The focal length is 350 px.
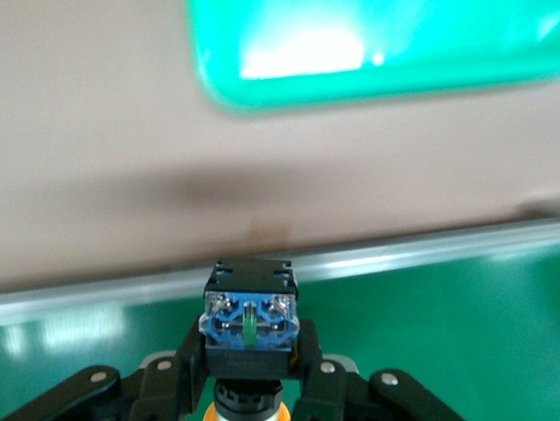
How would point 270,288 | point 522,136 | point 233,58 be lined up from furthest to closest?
point 522,136 > point 233,58 > point 270,288

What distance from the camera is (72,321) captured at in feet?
0.613

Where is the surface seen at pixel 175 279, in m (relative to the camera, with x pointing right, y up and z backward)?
(-0.060, -0.040, -0.201)

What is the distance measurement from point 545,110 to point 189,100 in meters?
0.242

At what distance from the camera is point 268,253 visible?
252 mm

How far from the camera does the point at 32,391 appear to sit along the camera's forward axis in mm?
193

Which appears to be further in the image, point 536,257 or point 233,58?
point 233,58

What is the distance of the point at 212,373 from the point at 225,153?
144mm

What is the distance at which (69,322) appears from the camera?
187 millimetres

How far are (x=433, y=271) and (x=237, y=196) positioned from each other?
5.15 inches

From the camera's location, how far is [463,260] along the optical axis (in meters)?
0.188

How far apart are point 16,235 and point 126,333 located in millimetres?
120

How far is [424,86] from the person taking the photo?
0.225 meters

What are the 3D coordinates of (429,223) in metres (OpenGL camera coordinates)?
(0.108, -0.010, -0.254)

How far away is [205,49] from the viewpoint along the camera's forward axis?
0.203 meters

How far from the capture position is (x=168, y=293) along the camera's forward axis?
18.9cm
